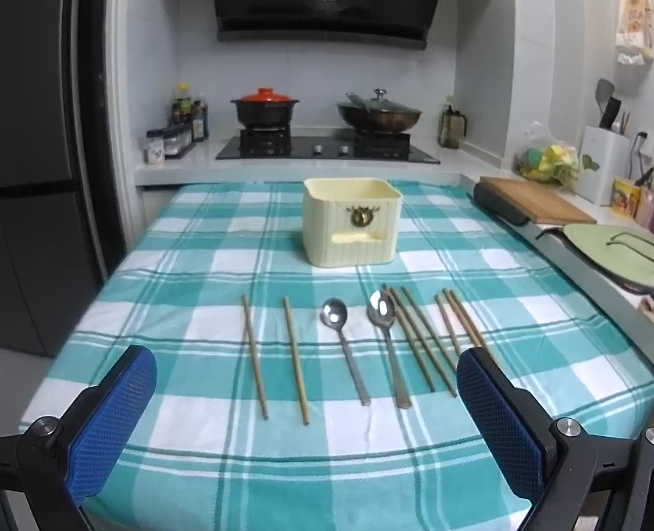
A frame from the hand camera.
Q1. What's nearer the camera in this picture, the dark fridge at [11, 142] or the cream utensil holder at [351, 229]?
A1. The cream utensil holder

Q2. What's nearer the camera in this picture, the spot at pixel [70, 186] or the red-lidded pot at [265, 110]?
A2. The spot at pixel [70, 186]

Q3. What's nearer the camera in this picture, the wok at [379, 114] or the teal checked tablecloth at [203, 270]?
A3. The teal checked tablecloth

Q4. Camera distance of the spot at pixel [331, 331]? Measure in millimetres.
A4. 470 millimetres

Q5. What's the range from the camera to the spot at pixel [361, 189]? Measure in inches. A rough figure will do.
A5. 27 inches

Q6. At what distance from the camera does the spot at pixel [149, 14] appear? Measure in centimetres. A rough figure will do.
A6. 87 centimetres

